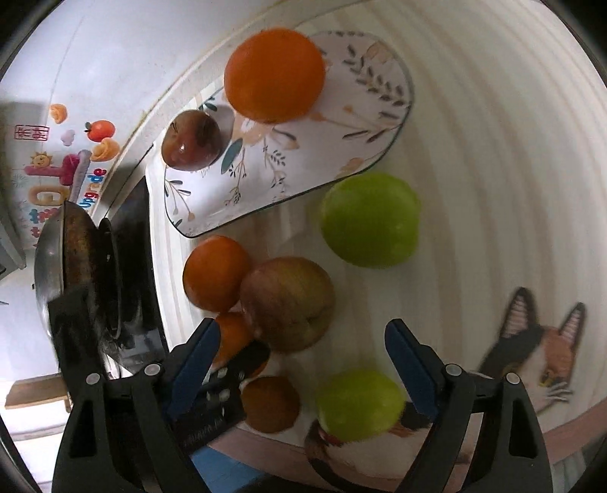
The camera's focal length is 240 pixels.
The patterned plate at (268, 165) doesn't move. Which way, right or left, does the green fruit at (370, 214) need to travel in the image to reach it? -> left
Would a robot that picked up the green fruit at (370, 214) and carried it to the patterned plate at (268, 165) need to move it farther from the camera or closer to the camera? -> farther
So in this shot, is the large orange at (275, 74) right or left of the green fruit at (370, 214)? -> left
